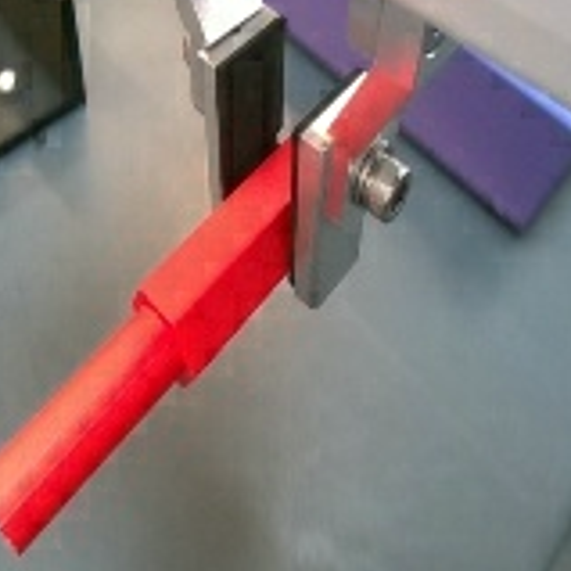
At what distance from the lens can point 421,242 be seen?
0.282m

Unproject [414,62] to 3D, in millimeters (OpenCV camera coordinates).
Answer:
(26, -34, 118)

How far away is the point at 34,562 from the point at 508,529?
6.91 inches

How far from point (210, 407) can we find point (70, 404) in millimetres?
101

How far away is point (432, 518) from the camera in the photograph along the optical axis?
0.697 ft

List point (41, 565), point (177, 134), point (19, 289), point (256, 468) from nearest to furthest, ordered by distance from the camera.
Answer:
1. point (41, 565)
2. point (256, 468)
3. point (19, 289)
4. point (177, 134)

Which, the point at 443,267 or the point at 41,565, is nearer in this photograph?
the point at 41,565

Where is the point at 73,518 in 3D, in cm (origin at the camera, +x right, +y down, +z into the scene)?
(-7.6, 6.3, 19.3)

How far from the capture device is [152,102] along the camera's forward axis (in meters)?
0.307

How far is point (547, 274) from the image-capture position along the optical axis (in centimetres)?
28.4

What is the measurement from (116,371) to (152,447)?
0.289 feet

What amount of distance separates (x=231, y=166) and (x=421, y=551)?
0.130 meters

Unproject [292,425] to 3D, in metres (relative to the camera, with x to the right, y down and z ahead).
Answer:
(0.003, 0.042, 0.224)

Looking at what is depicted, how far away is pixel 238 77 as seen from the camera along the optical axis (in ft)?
0.463

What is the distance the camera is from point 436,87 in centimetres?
29.0

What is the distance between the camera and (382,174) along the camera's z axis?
5.01 inches

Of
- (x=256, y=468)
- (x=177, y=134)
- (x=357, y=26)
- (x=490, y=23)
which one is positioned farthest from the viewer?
(x=177, y=134)

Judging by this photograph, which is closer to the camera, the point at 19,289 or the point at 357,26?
the point at 357,26

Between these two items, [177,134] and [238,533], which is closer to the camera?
[238,533]

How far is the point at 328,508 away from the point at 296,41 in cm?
22.2

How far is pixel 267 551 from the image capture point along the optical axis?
0.647 feet

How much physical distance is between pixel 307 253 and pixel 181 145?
168 mm

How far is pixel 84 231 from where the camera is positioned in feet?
0.843
